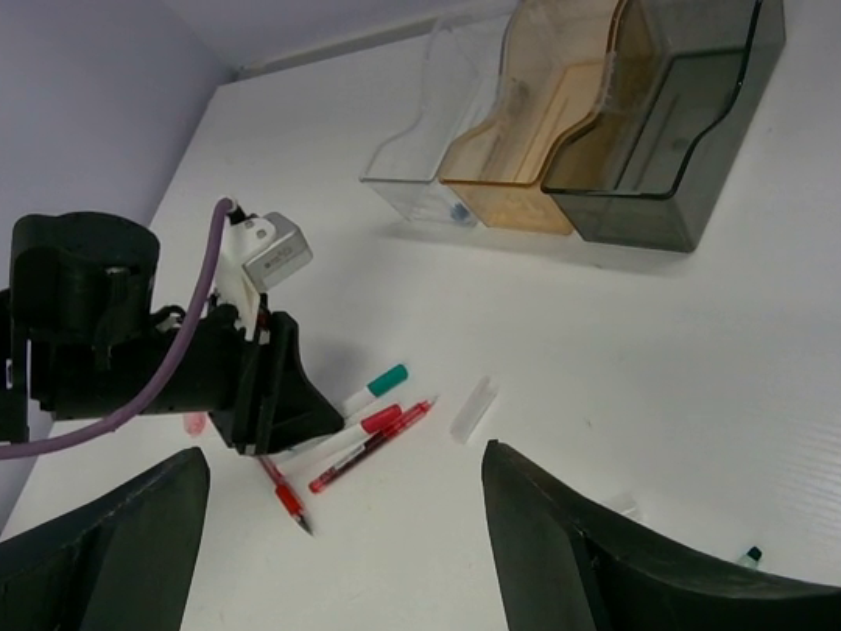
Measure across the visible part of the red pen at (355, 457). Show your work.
Actual size ≈ 11.9 cm
Opposite edges: (310, 490), (435, 399)
Size in the image = √((435 − 310)² + (490 − 399)²) = 155 px
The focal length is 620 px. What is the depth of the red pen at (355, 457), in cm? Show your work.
Depth = focal length × actual size / size in the image = 620 × 11.9 / 155 = 47.6 cm
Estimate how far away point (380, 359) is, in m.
0.479
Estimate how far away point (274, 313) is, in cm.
39.0
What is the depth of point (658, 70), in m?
0.410
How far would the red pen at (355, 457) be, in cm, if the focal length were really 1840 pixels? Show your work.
Depth = focal length × actual size / size in the image = 1840 × 11.9 / 155 = 141.3 cm
